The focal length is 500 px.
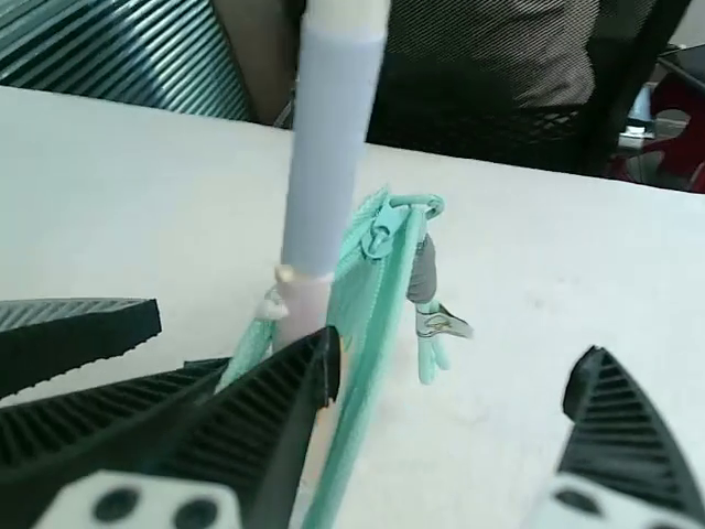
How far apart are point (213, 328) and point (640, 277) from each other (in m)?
0.32

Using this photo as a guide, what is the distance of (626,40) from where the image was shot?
1.812 ft

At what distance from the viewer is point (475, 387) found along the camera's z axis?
0.32 meters

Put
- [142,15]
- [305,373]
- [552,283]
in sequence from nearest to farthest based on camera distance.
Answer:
[305,373] < [552,283] < [142,15]

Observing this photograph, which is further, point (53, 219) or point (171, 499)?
point (53, 219)

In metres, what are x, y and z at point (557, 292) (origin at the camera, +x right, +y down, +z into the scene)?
(0.144, 0.020, 0.363)

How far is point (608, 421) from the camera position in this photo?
0.09 meters

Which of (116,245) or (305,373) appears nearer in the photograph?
(305,373)

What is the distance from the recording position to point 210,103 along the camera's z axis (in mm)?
1205

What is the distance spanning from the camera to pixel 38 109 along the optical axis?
50.7cm

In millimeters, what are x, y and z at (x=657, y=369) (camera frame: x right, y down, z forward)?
(194, 69, 328)

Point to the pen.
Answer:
(329,142)

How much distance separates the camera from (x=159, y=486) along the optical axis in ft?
0.25

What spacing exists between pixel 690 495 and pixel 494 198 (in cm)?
36.2

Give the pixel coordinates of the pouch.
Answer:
(370, 298)

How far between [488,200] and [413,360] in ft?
0.54

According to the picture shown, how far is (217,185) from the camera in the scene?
43.4 cm

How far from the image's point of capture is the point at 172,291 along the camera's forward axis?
1.203 ft

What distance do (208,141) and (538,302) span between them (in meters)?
0.33
